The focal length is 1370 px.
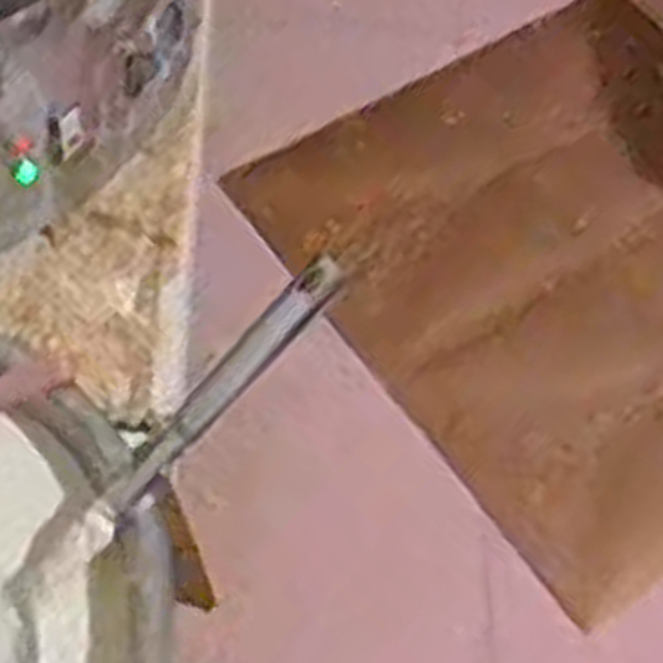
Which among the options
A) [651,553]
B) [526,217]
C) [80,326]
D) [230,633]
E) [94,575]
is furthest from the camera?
[526,217]

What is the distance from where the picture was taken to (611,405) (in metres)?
1.717

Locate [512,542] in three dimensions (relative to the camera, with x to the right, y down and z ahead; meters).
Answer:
(0.202, 0.235, 1.597)

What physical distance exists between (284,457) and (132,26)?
0.698m

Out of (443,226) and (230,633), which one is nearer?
(230,633)

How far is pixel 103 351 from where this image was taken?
0.969 m

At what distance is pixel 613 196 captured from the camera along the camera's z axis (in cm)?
184.4

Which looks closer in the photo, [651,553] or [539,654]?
[539,654]

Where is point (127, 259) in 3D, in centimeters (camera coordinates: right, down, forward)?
(-15.2, -5.4, 101.7)

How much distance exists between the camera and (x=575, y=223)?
183.5cm

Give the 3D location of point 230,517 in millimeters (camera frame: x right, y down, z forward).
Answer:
(-109, 197, 1500)

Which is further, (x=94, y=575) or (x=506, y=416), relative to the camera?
(x=506, y=416)

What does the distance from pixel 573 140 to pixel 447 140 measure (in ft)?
0.564

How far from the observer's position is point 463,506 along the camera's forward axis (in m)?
1.571

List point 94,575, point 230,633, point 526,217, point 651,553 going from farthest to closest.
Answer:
point 526,217 → point 651,553 → point 230,633 → point 94,575

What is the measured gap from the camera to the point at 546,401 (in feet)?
5.585

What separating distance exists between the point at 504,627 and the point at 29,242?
2.471ft

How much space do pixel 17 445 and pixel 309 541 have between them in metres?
0.708

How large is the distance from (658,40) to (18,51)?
1.240 metres

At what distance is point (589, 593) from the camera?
1.602 m

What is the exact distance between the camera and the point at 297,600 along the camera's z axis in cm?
150.1

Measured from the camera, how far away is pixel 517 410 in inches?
66.44

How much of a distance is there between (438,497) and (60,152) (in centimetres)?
76.1
